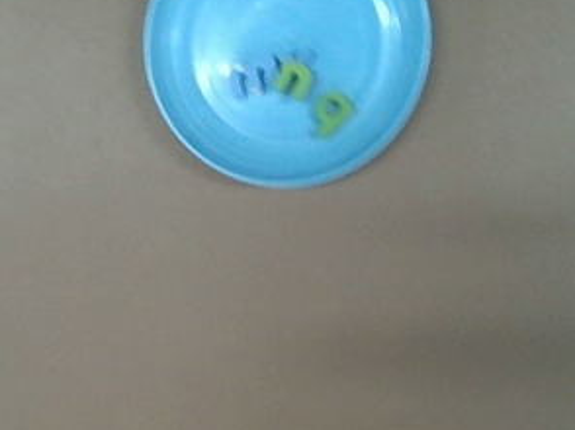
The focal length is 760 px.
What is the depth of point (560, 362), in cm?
58.1
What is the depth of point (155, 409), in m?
0.614
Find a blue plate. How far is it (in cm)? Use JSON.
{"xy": [288, 38], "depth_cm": 54.9}
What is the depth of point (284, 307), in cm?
59.1
